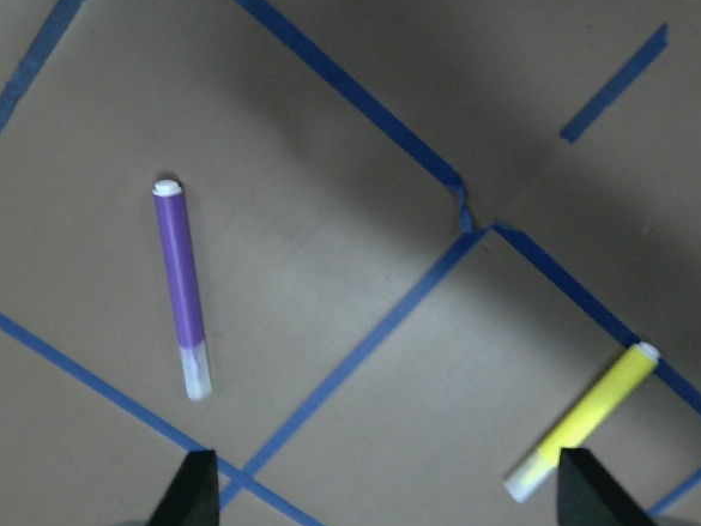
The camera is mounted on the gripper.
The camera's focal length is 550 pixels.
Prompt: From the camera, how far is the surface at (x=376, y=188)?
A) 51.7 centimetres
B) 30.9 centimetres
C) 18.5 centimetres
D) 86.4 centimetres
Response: B) 30.9 centimetres

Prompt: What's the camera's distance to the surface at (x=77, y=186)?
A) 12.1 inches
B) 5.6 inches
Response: A) 12.1 inches

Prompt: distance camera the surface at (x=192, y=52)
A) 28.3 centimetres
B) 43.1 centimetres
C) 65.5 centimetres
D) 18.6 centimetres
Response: A) 28.3 centimetres

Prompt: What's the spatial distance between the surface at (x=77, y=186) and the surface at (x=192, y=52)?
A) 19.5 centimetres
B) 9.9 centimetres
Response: B) 9.9 centimetres

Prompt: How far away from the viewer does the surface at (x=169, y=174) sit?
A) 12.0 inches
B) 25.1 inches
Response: A) 12.0 inches

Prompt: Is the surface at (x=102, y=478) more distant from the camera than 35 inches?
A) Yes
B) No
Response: B) No

